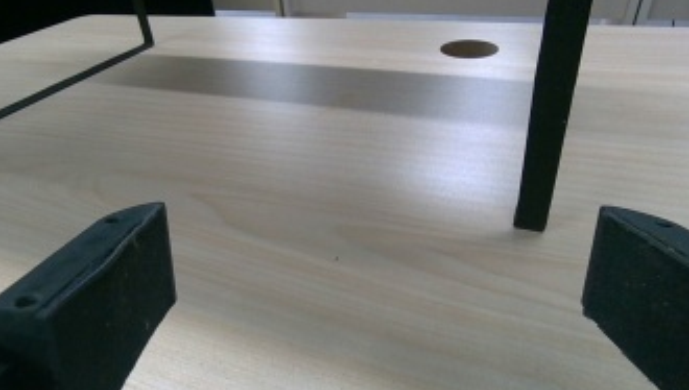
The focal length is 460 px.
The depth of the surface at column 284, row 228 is 22 cm.
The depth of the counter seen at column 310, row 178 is 26 cm.
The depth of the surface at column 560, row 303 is 18 cm.
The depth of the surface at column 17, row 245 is 23 cm.
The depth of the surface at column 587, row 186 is 29 cm.
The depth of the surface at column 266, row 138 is 30 cm.
